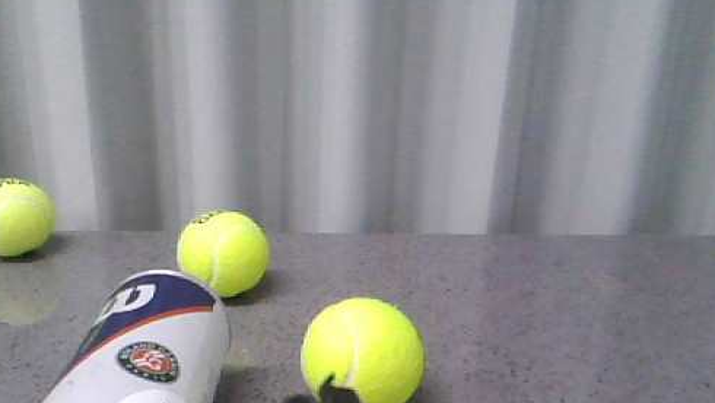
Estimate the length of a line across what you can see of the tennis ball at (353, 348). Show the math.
Physical size ≈ 6.6 cm
Edge pixels: (308, 329), (422, 378)
Size in pixels = √((422 - 308)² + (378 - 329)²) = 124 px
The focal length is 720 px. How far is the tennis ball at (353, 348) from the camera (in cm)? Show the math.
Distance from the camera = focal length × physical size / size in pixels = 720 × 6.6 / 124 = 38.3 cm
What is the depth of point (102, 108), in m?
0.653
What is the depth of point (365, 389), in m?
0.369
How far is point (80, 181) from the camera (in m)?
0.674
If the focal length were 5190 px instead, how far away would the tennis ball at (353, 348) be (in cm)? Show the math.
Distance from the camera = focal length × physical size / size in pixels = 5190 × 6.6 / 124 = 276.2 cm
